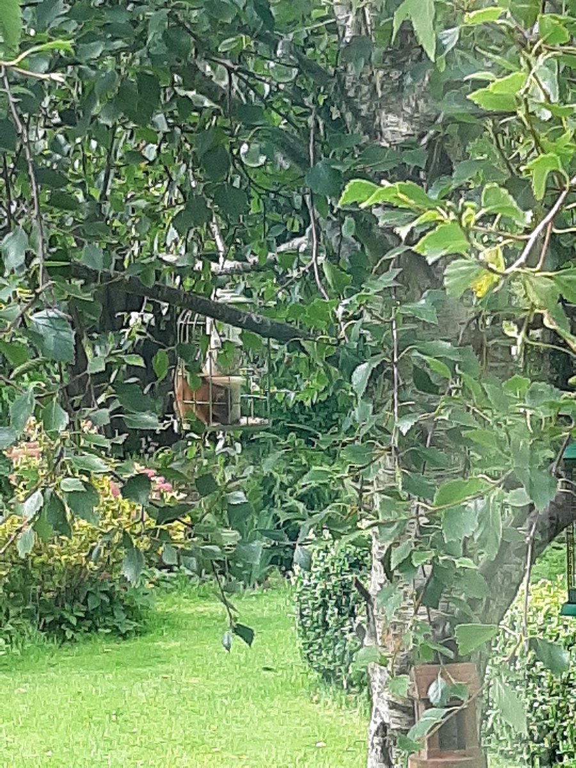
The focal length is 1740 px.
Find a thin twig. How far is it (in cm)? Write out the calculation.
Location: (527, 584)
Edges: (527, 651), (534, 521)
Size in pixels = √((534 − 527)² + (651 − 521)²) = 130 px
True size ≈ 18.1 cm
Depth = focal length × true size / size in pixels = 1740 × 18.1 / 130 = 242.3 cm
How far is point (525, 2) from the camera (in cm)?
213.0
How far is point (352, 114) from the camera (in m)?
3.012
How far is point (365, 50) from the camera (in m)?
2.881
